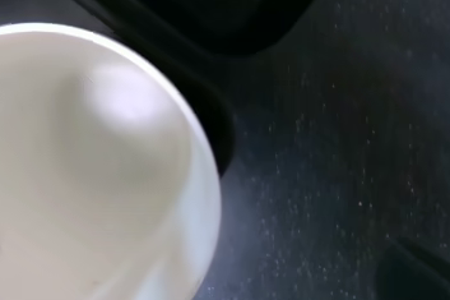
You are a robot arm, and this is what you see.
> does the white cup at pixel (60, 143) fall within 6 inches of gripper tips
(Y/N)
Y.
